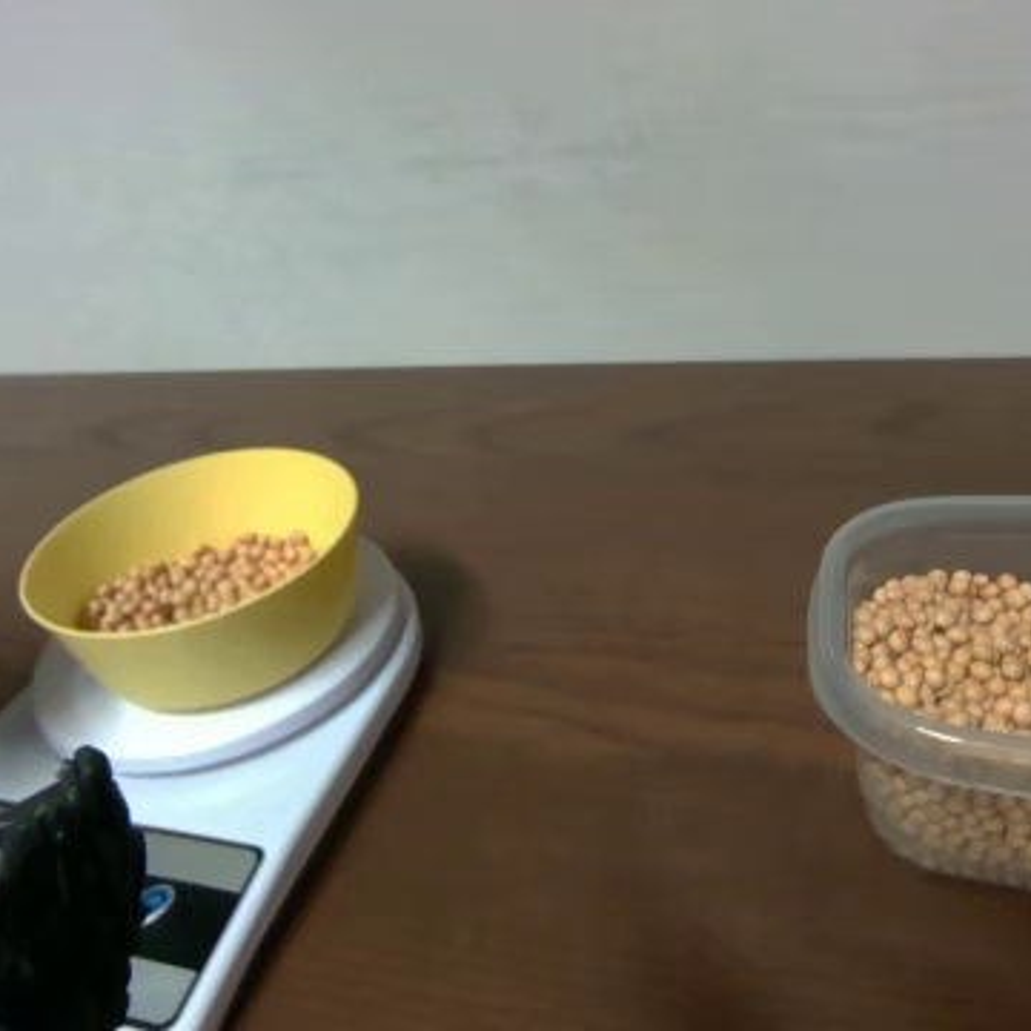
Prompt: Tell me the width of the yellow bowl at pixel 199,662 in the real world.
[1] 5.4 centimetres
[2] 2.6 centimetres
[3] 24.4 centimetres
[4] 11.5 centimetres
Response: [4] 11.5 centimetres

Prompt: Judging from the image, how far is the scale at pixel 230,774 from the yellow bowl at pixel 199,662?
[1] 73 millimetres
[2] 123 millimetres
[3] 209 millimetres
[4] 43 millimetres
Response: [4] 43 millimetres

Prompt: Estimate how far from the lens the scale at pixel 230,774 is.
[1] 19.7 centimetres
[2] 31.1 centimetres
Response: [2] 31.1 centimetres

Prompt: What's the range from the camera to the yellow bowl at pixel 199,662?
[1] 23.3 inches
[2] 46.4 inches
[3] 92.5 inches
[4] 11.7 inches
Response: [4] 11.7 inches

